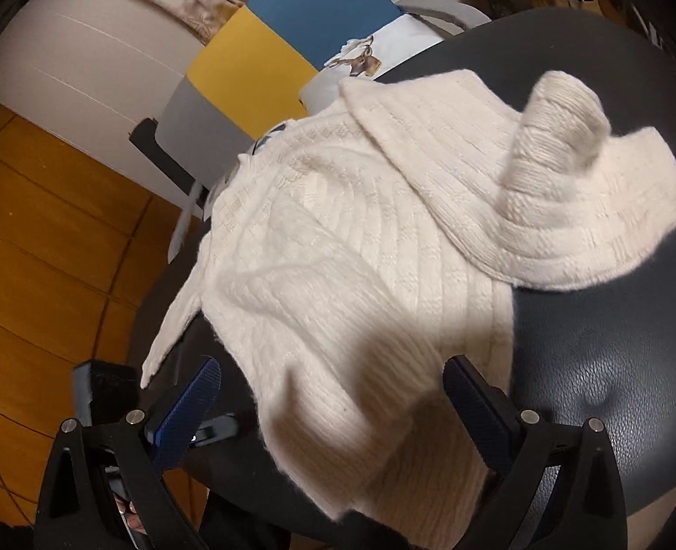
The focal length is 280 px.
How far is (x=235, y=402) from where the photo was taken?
9.66 inches

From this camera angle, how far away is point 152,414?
6.1cm

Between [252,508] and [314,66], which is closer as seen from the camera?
[252,508]

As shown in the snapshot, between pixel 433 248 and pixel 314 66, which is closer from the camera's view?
pixel 433 248

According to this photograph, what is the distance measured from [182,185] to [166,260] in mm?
465

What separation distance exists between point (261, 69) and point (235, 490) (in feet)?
3.55

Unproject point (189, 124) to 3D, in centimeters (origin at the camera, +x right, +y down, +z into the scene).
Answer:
(-61.9, -63.5, 90.5)

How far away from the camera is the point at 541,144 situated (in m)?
0.09

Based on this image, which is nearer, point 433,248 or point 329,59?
point 433,248

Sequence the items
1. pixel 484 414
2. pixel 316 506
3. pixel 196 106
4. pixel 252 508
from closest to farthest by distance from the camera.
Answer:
1. pixel 484 414
2. pixel 316 506
3. pixel 252 508
4. pixel 196 106

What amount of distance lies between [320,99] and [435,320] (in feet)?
2.45

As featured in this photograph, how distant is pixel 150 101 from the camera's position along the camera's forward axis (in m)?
0.93

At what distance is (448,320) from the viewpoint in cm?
14.6

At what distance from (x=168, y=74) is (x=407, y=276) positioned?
142.8cm

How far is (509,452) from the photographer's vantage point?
60 millimetres

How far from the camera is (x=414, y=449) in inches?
4.84

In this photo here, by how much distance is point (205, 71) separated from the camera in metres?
0.73

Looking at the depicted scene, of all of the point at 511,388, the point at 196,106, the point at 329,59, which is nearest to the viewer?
the point at 511,388

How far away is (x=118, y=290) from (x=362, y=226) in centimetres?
143.0

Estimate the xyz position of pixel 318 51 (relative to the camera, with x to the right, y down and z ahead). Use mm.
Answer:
(-57, -733, 678)

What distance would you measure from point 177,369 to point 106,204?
1.42m

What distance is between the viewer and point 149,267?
1.27 m

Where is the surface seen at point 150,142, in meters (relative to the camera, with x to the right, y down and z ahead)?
(-0.938, -0.673, 1.026)
